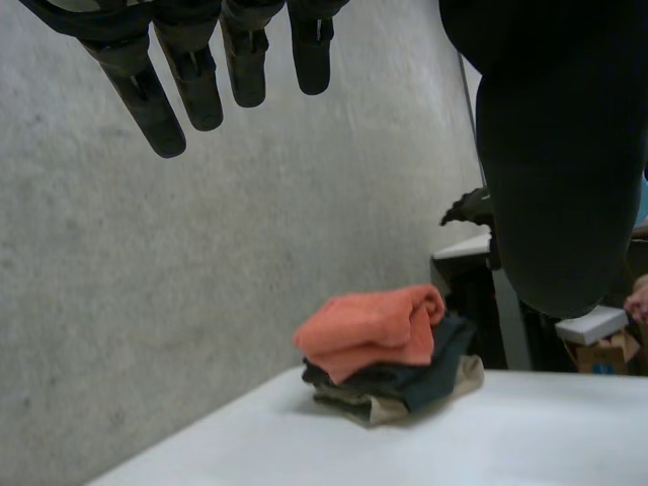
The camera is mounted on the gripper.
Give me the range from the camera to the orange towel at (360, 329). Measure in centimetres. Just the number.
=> 57.9
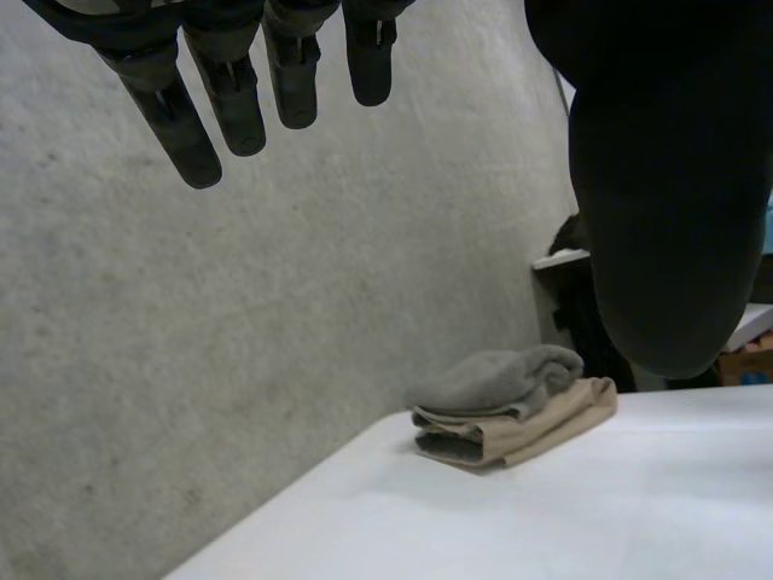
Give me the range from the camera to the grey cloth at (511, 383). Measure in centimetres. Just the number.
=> 61.6
